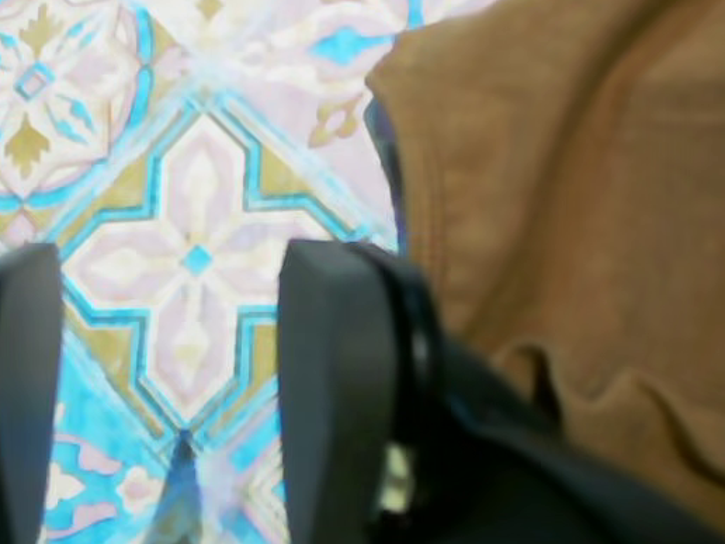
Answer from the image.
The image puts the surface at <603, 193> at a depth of 210 millimetres.
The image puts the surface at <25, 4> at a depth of 256 millimetres.
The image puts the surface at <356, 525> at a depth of 89 millimetres.
